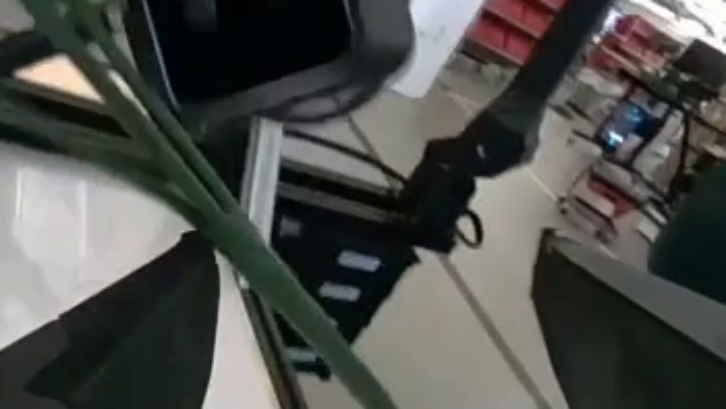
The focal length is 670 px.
Can you tell how far the point at (x=465, y=306) is from the camera? 2.62 metres
How much distance separates the camera from the point at (x=544, y=358)? 2.63 metres
Who's farther from the camera here, the point at (x=403, y=221) or the point at (x=575, y=210)? the point at (x=575, y=210)
Tell me whether the point at (x=590, y=227) is closer to the camera than the point at (x=503, y=316). Yes or no? no
What is the distance between the camera and the point at (x=691, y=88)? 4.53 metres
If you measured straight from the point at (x=544, y=358) to the point at (x=503, y=316) with a ruler, what would you get? 0.22 metres
